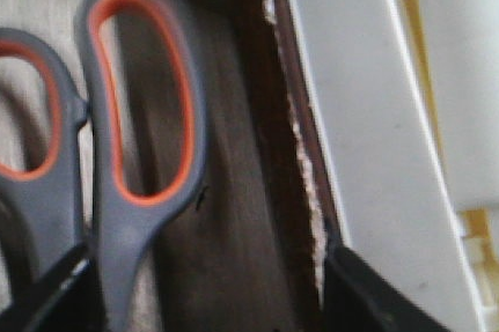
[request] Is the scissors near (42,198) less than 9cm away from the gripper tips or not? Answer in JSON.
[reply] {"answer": true}
